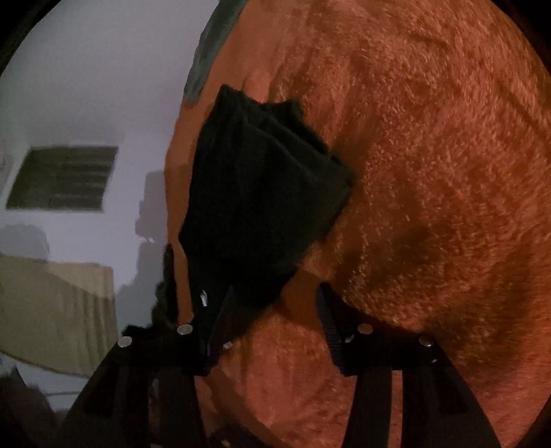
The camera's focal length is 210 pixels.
* **farther target (the point at (x=366, y=227), the point at (x=272, y=79)):** point at (x=272, y=79)
* **the point at (x=432, y=196) range from camera (m):** 0.08
* **the point at (x=429, y=266) depth from viewpoint (m):** 0.08
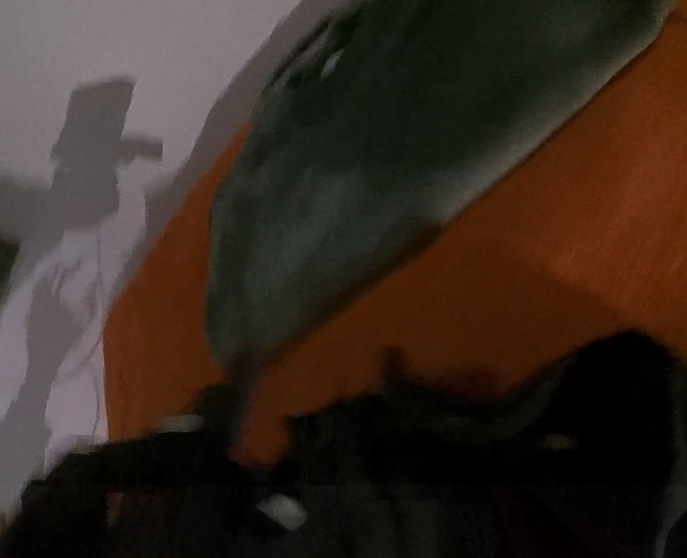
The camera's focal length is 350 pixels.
* **farther target (the point at (x=339, y=167), the point at (x=587, y=222)):** point at (x=339, y=167)
* **the point at (x=302, y=168) range from camera (m):** 0.30
* **the point at (x=410, y=292) depth from viewpoint (m):** 0.24
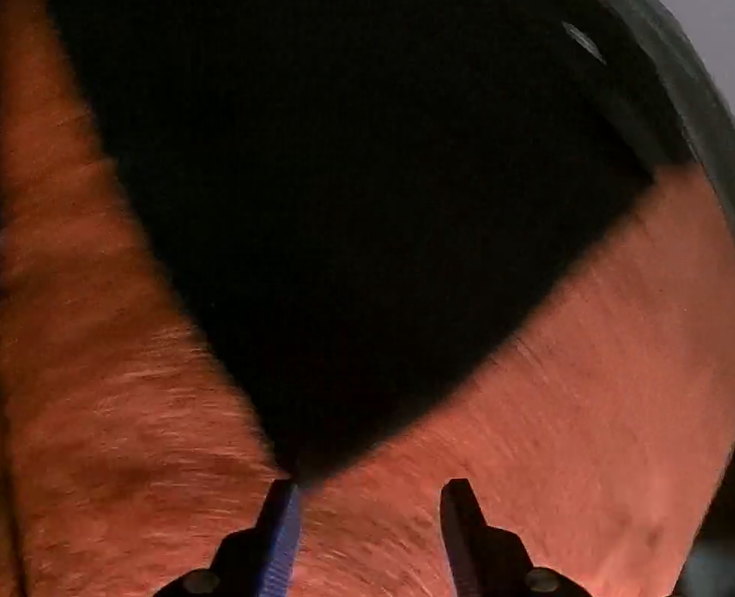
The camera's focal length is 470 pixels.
* **farther target (the point at (x=485, y=362), the point at (x=414, y=427)):** point at (x=485, y=362)
* **the point at (x=312, y=477) range from camera (m):** 0.14
* **the point at (x=547, y=399) depth from viewpoint (m):** 0.21
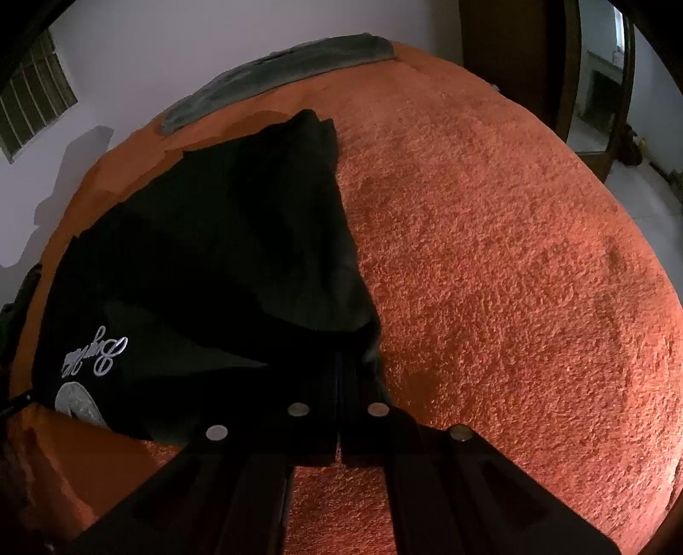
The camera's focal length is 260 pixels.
* **farther target (the point at (x=333, y=175), the point at (x=526, y=322)):** point at (x=333, y=175)
* **the point at (x=513, y=293) range from camera (m):** 0.13
* **the point at (x=320, y=156) depth from viewpoint (m):** 0.21
